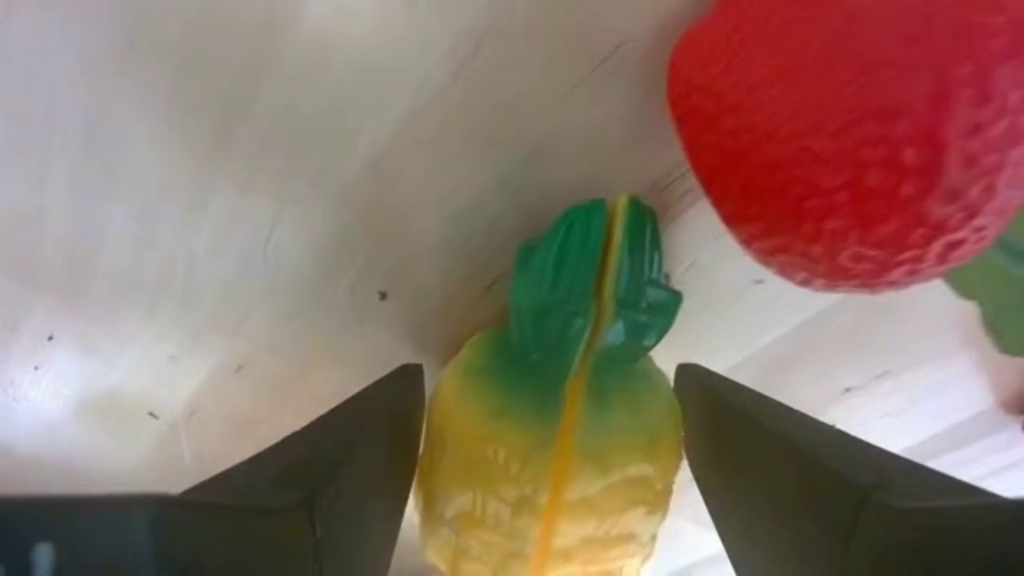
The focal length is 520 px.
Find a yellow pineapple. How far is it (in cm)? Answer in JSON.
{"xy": [549, 420], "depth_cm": 8.8}
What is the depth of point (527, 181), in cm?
9.0
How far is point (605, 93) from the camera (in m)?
0.08
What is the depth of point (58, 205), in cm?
8.7
